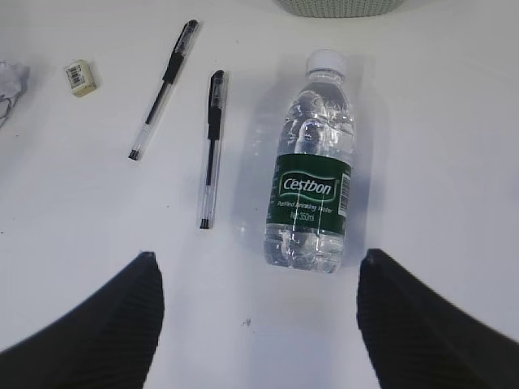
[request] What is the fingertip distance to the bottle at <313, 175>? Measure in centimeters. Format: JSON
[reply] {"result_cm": 17}
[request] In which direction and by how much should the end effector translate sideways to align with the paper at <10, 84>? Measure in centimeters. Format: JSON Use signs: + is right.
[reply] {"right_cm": -26}
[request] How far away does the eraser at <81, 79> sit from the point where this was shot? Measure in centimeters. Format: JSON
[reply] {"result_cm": 40}
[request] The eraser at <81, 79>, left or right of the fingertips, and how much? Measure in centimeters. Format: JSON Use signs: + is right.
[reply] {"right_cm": -17}
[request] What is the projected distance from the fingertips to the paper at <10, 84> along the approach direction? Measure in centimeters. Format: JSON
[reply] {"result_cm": 34}
